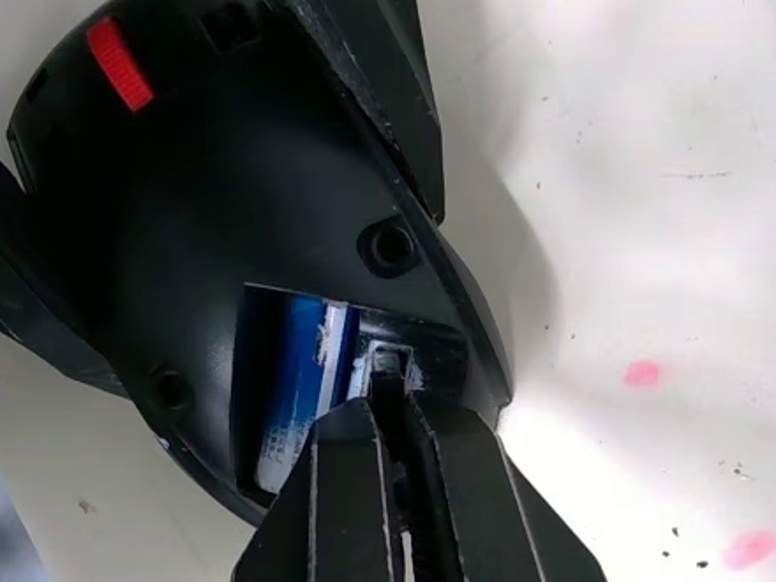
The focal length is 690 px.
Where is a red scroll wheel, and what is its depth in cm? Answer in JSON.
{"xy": [120, 62], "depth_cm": 11.3}
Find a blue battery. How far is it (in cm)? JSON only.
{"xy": [300, 388], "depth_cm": 11.6}
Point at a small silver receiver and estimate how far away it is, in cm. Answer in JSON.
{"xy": [383, 369], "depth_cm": 11.2}
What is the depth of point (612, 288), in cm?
12.4
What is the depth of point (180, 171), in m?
0.112
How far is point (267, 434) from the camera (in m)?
0.119
